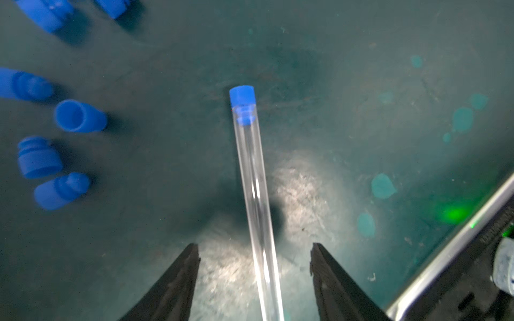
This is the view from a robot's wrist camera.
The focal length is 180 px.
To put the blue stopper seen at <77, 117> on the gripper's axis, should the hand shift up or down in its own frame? It's up in the gripper's frame.
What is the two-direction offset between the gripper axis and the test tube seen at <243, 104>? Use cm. Go 0.7 centimeters left and 6.5 centimeters up.
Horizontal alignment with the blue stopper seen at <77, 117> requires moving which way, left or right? The blue stopper seen at <77, 117>? left.
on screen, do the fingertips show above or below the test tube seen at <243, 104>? In the 2D image, the fingertips are below the test tube seen at <243, 104>.
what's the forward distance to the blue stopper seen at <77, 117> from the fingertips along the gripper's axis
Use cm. Approx. 3.6 centimeters.
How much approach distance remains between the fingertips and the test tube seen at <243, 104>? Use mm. 51 millimeters ahead.
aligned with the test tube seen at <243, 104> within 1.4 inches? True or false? False
